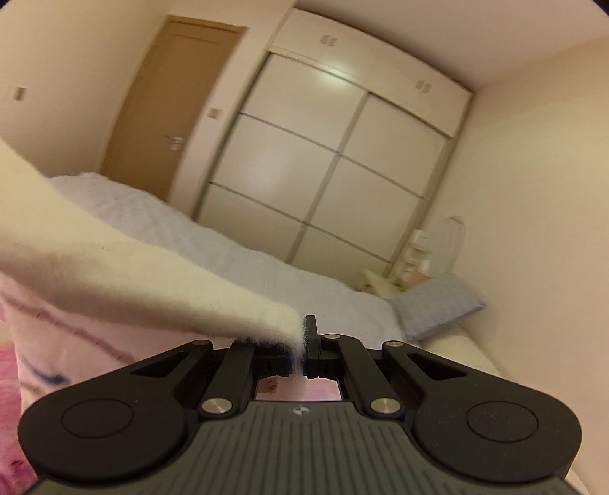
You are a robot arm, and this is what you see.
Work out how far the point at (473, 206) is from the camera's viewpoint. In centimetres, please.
It's 144.1cm away.
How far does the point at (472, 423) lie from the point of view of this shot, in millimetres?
About 46mm.
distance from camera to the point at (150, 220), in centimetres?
Somewhere near 109.7cm.
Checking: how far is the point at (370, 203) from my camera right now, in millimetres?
Roughly 2148mm.
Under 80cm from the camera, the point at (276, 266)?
No.
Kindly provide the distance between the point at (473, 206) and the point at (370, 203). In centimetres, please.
About 86.0cm.
